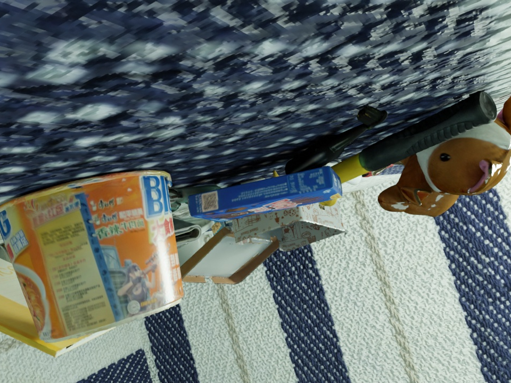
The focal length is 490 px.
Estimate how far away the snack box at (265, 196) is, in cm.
54.2
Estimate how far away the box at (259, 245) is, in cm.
85.0
